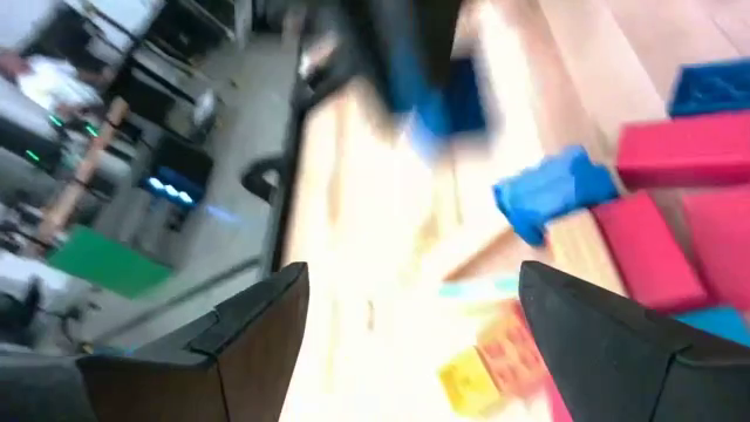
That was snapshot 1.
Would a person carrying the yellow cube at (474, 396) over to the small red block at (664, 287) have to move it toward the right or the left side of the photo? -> right
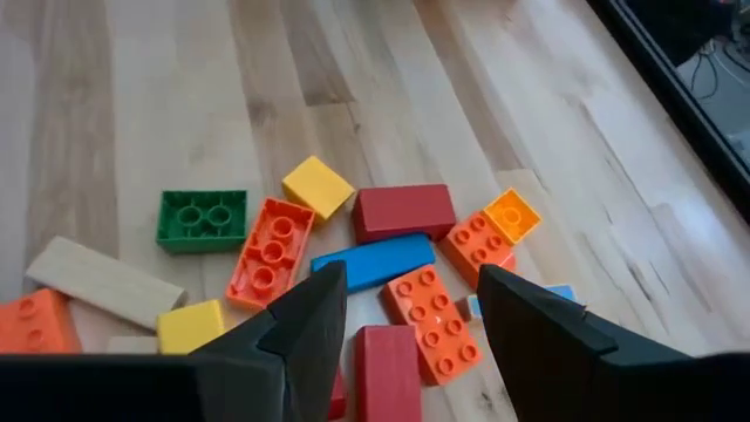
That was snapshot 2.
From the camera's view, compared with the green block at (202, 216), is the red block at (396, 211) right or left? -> right
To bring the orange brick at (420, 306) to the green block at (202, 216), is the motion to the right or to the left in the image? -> left
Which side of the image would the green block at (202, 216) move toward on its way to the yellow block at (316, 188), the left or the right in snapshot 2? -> right
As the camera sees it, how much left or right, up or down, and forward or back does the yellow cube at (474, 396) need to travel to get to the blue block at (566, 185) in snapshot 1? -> 5.9 centimetres to the right, then 12.8 centimetres up, then 0.8 centimetres forward
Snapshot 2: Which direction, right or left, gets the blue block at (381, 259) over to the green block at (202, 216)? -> left
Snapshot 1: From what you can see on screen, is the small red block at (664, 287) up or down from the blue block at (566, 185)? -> down
